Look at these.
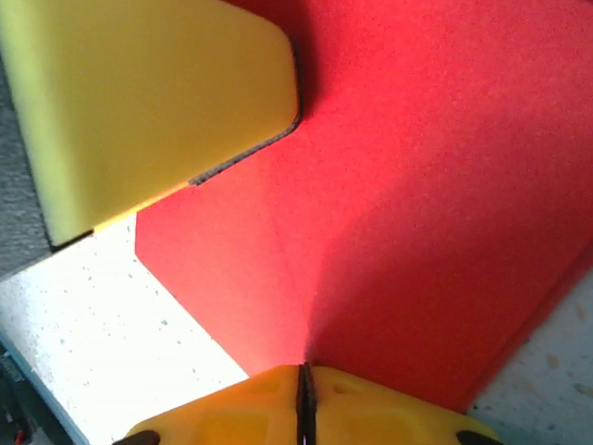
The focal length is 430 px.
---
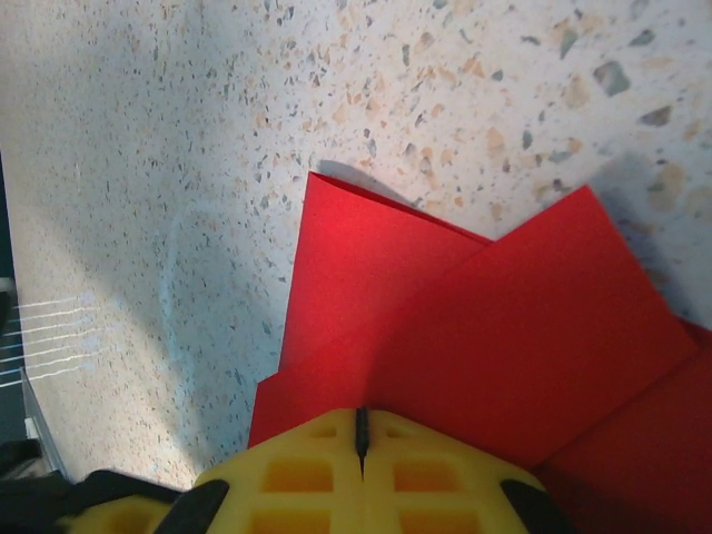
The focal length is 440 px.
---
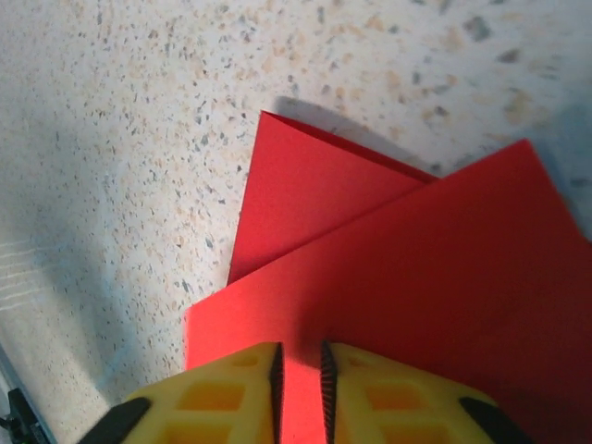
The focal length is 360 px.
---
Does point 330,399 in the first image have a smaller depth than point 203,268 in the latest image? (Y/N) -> Y
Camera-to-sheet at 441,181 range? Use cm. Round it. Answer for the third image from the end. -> Roughly 6 cm
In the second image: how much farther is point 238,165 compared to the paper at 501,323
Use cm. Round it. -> Roughly 6 cm
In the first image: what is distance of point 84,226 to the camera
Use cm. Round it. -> Roughly 5 cm
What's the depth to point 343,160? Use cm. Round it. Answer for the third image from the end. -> Roughly 7 cm
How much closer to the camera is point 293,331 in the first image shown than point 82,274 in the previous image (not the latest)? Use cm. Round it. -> 18 cm
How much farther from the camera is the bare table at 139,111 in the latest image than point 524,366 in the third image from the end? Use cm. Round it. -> 8 cm
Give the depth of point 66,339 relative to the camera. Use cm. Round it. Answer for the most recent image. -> Roughly 27 cm
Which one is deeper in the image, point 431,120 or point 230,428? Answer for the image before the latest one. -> Point 230,428
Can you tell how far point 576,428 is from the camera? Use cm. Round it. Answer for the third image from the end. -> Roughly 6 cm
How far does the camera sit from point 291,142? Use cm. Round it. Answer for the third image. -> Roughly 9 cm
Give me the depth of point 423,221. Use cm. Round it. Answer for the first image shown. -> Roughly 6 cm
